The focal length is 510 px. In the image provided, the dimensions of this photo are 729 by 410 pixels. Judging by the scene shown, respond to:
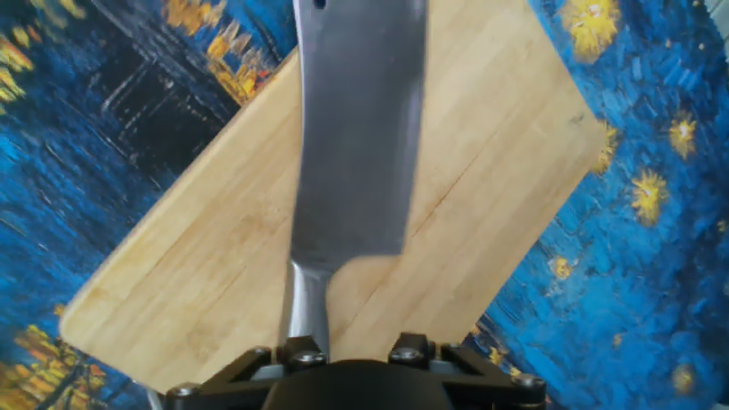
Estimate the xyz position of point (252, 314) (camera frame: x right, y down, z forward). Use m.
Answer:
(-0.068, 0.067, 0.304)

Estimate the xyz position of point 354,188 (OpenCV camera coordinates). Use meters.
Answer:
(-0.008, -0.007, 0.315)

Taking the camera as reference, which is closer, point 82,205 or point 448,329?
point 82,205

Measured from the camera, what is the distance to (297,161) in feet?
0.973

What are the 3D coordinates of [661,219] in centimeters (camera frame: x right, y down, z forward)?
(28.6, 1.8, 50.4)

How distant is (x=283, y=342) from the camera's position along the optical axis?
0.316m

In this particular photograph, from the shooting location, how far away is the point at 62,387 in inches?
10.91

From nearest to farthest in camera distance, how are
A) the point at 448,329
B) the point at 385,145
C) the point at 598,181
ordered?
the point at 385,145
the point at 448,329
the point at 598,181

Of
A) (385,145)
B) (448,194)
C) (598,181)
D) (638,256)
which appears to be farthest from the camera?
(638,256)

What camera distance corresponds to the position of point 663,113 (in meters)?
0.470

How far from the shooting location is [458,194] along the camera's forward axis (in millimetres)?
357

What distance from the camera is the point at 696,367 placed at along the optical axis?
1.965 feet

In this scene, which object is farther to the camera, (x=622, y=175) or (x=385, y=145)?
(x=622, y=175)

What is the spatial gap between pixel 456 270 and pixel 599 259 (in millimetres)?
179

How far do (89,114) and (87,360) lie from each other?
13.2cm

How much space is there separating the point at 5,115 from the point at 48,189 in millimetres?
39

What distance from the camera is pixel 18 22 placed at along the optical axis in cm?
23.4

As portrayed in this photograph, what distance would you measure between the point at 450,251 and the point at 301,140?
139 millimetres

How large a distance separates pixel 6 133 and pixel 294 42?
150mm

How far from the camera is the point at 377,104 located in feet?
1.018

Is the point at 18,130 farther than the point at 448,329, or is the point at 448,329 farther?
the point at 448,329

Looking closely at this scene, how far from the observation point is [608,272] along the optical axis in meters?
0.484

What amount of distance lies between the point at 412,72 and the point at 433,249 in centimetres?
12.2
